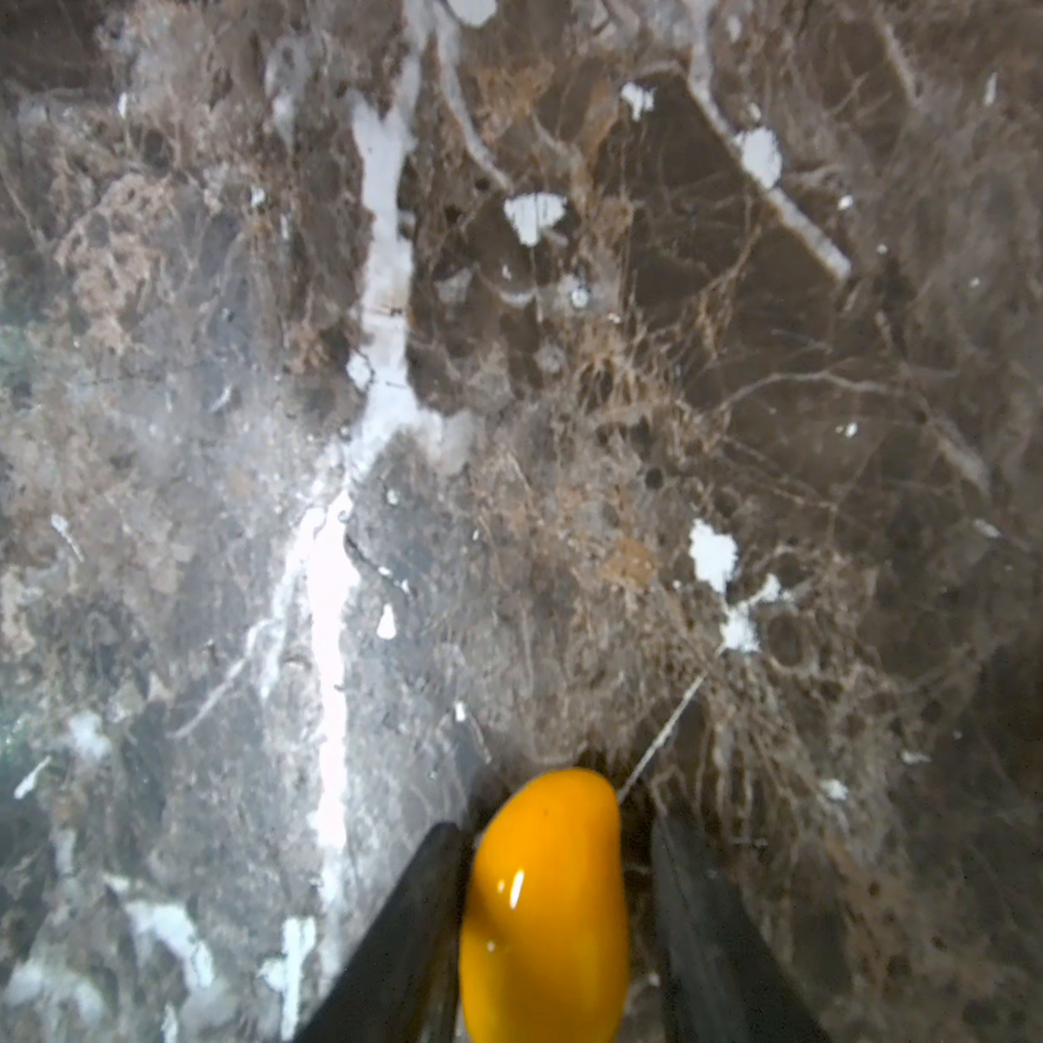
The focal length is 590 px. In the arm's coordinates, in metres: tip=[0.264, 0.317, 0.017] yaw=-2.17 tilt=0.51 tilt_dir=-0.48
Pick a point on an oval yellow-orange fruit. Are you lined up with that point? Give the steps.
Oval yellow-orange fruit: at (545, 921)
Going straight down, the gripper lands at: (553, 848)
Offset right in the picture ≈ 0.000 m
Offset up in the picture ≈ -0.004 m
Picture right, in the arm's axes = (cos(yaw), sin(yaw)) = (cos(-2.17), sin(-2.17)) = (-0.564, -0.826)
Picture up, in the arm's axes = (-sin(yaw), cos(yaw)) = (0.826, -0.564)
Move = offset right × picture right + offset up × picture up = 0.000 × (-0.564, -0.826) + (-0.004) × (0.826, -0.564) = (-0.003, 0.002) m
Goal = tip + move = (0.264, 0.317) + (-0.003, 0.002) = (0.261, 0.319) m
Distance to move = √((-0.003)² + 0.002²) = 0.004 m
Lined up (within 0.02 m)? 0.004 < 0.02, so yes
